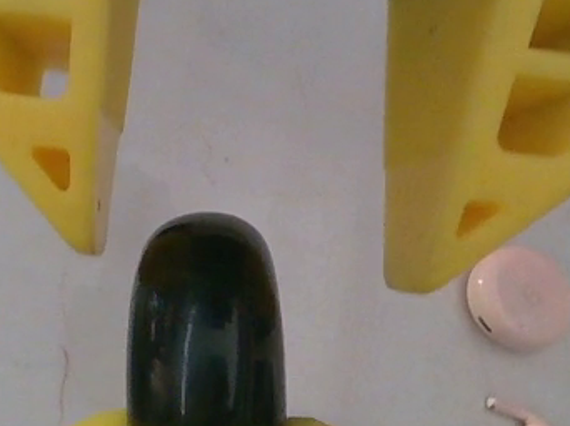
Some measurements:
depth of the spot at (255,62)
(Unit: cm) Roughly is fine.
35
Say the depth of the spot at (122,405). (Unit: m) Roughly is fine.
0.27
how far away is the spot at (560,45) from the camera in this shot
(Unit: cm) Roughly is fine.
9
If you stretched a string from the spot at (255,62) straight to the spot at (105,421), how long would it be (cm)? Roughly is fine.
29
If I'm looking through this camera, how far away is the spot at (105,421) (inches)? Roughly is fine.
3
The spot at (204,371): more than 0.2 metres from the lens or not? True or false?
false
